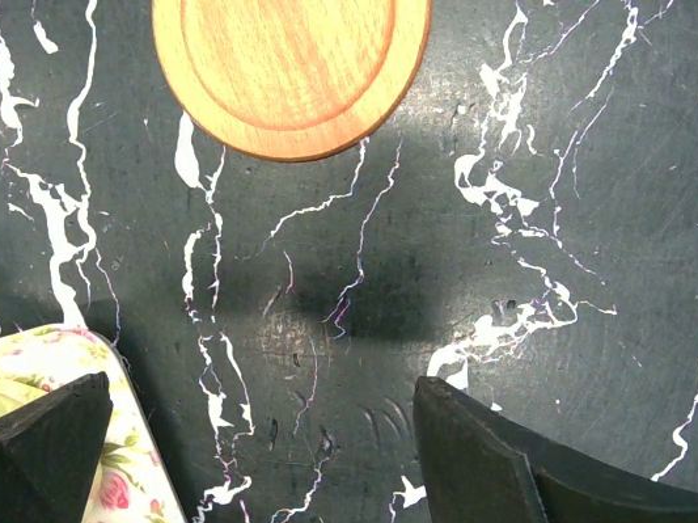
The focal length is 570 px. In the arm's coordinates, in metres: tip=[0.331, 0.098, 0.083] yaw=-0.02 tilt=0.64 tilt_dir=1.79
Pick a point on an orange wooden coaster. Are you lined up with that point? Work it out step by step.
Orange wooden coaster: at (291, 71)
Going straight down, the gripper lands at: (295, 320)
Error right in the picture ≈ 0.000 m
Error up in the picture ≈ 0.087 m
Picture right, in the arm's axes = (cos(yaw), sin(yaw)) = (cos(-0.02), sin(-0.02)) = (1.000, -0.020)
Picture up, in the arm's axes = (-sin(yaw), cos(yaw)) = (0.020, 1.000)
Move = error right × picture right + error up × picture up = 0.000 × (1.000, -0.020) + 0.087 × (0.020, 1.000) = (0.002, 0.087) m
Goal = tip + move = (0.331, 0.098) + (0.002, 0.087) = (0.333, 0.185) m
Distance to move = √(0.002² + 0.087²) = 0.087 m
Lined up (within 0.02 m)? 0.087 ≥ 0.02, so no
